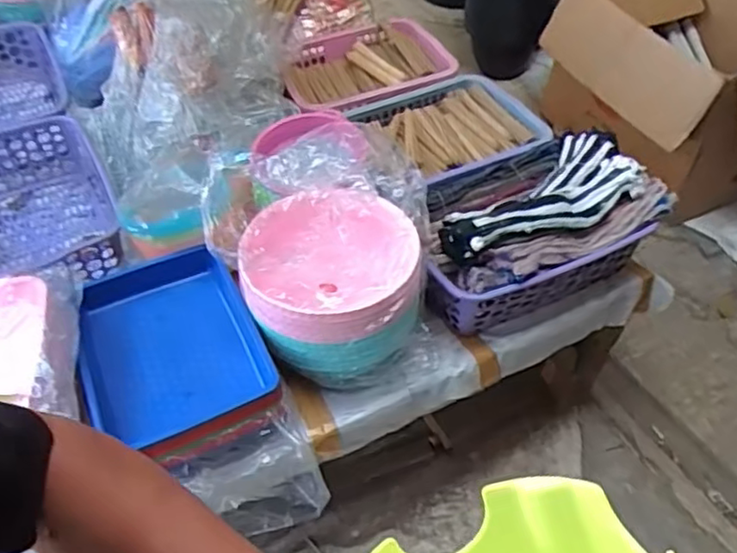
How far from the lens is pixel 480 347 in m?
1.181

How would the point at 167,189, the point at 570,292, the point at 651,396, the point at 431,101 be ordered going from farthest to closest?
1. the point at 651,396
2. the point at 431,101
3. the point at 570,292
4. the point at 167,189

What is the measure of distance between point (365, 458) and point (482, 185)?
0.680 m

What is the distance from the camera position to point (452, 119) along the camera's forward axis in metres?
1.482

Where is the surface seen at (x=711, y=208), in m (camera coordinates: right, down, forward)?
(1.026, -0.202, 1.979)

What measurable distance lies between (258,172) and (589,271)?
60.0 centimetres

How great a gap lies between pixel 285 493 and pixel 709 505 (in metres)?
0.990

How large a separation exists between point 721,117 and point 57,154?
61.50 inches

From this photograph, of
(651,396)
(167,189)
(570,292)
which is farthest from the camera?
(651,396)

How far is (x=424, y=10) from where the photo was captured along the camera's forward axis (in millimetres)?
2703

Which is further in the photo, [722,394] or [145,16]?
[722,394]

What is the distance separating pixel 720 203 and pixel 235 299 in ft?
5.137

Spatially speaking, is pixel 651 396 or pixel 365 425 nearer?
pixel 365 425

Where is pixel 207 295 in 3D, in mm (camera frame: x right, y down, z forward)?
(-271, 31, 1116)

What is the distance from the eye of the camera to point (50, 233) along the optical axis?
1.329 m

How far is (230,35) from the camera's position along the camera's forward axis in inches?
49.94

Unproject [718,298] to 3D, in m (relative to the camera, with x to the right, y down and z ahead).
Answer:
(0.944, 0.059, 1.786)

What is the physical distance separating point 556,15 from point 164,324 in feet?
4.948

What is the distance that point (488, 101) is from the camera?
1.484 metres

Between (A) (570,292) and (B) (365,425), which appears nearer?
(B) (365,425)

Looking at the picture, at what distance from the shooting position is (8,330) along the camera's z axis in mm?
942

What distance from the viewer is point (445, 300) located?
1.137m

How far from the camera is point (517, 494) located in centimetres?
46.5
